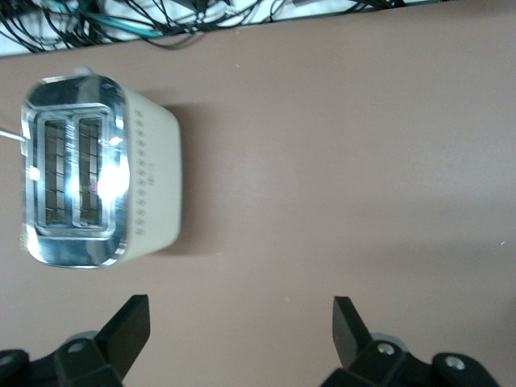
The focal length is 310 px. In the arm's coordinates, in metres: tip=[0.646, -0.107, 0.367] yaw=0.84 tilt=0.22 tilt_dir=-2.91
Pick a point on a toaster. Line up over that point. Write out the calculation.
Toaster: pixel (145, 185)
Going straight down, the gripper lands at: (294, 241)
Error right in the picture: about -0.189 m
Error up in the picture: about 0.088 m
Picture right, in the arm's axes = (cos(yaw), sin(yaw)) = (cos(0.84), sin(0.84)) = (0.667, 0.745)
Picture up, in the arm's axes = (-sin(yaw), cos(yaw)) = (-0.745, 0.667)
Move = error right * picture right + error up * picture up = -0.189 * (0.667, 0.745) + 0.088 * (-0.745, 0.667) = (-0.192, -0.082) m
Target = tip + move = (0.646, -0.107) + (-0.192, -0.082) = (0.454, -0.189) m
Distance to move = sqrt((-0.192)^2 + (-0.082)^2) = 0.209 m
Lined up already (within 0.02 m)? 0.209 >= 0.02, so no
